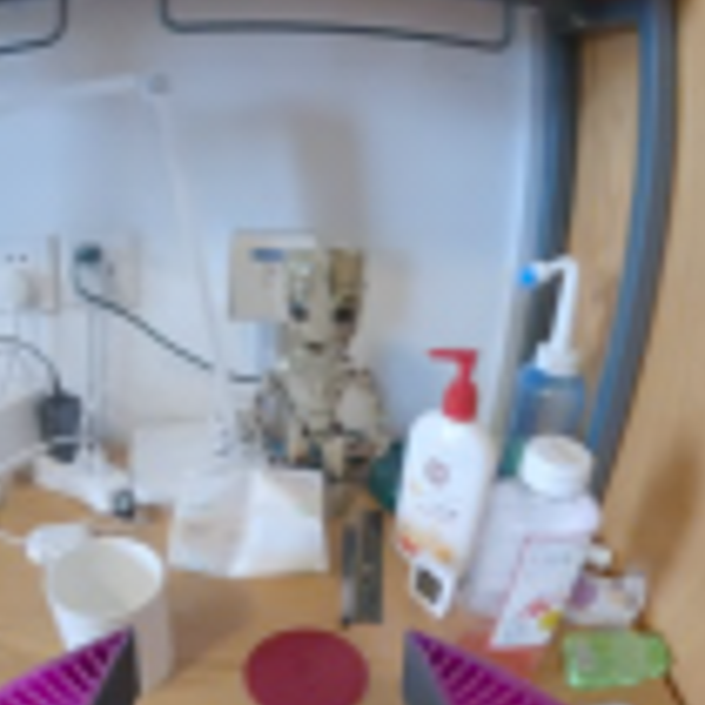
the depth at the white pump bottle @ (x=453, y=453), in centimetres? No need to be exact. about 43 centimetres
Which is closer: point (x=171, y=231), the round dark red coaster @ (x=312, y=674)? the round dark red coaster @ (x=312, y=674)
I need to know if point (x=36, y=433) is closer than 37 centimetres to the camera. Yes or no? no
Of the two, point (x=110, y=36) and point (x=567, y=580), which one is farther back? point (x=110, y=36)
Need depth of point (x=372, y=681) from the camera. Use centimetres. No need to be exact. about 36 centimetres
